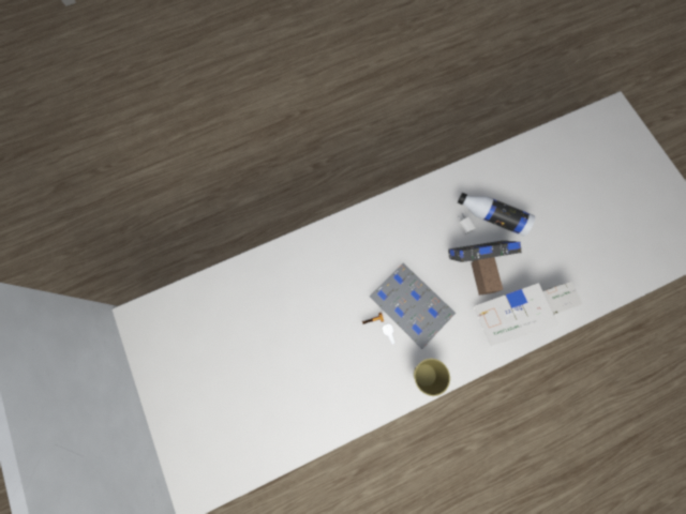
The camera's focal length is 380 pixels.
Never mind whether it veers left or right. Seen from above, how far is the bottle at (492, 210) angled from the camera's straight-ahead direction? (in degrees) 67
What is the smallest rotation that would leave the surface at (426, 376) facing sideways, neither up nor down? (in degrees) 90
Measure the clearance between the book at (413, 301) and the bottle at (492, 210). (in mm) 206
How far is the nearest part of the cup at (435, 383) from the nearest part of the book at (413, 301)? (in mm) 30
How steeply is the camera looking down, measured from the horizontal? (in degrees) 76
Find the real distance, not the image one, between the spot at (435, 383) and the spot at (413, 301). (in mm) 194
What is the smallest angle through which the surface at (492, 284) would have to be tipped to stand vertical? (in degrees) 89
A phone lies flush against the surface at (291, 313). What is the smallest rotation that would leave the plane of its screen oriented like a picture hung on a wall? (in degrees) 90
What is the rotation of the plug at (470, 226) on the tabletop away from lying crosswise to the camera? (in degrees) 62
